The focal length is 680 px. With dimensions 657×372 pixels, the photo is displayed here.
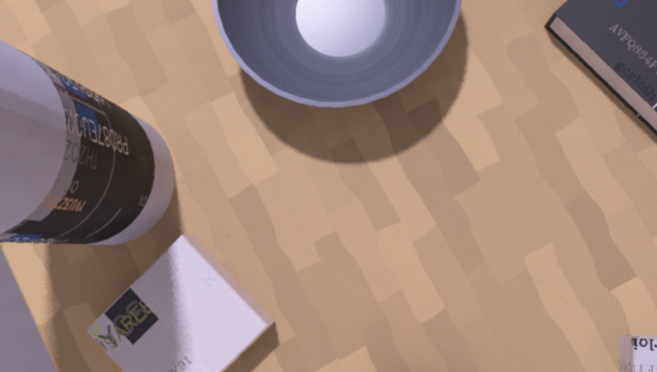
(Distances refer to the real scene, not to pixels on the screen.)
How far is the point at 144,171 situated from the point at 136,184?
12 mm

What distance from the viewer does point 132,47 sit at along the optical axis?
1.482 ft

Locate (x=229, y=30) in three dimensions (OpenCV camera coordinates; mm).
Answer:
(-58, -92, 402)

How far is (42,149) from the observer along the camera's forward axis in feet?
0.878

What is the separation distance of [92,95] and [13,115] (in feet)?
0.322

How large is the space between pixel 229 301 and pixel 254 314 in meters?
0.016

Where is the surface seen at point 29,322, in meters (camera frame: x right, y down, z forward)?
(-0.439, 0.200, 0.989)

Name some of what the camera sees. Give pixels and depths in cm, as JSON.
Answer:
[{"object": "box", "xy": [179, 326], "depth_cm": 40.3}]

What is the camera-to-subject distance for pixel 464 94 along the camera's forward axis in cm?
43.3

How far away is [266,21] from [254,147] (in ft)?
0.263

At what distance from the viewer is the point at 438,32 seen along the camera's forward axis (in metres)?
0.401

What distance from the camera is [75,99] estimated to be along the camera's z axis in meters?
0.308

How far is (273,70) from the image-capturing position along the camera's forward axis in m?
0.417

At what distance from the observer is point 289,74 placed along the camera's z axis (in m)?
0.423

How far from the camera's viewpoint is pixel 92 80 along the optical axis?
0.452 metres
